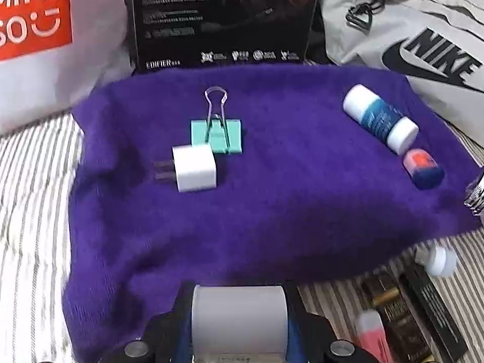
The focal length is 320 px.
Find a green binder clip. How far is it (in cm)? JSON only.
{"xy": [218, 131], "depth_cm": 25.0}
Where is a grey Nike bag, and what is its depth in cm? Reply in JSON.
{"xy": [471, 50], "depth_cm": 25.2}
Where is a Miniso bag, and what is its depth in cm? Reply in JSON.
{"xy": [30, 18], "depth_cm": 17.7}
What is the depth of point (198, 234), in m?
0.204
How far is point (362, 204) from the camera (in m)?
0.234
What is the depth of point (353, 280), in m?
0.200
